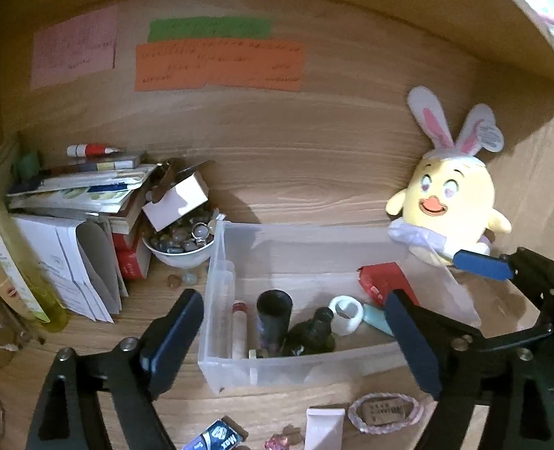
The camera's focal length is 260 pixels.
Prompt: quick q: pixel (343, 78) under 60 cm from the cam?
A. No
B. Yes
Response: B. Yes

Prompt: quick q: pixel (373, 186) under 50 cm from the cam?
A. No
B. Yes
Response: B. Yes

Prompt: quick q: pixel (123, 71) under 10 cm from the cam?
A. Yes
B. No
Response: B. No

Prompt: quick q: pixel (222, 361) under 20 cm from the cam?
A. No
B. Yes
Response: B. Yes

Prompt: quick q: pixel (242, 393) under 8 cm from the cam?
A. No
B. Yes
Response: A. No

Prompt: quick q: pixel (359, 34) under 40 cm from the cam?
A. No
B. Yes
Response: B. Yes

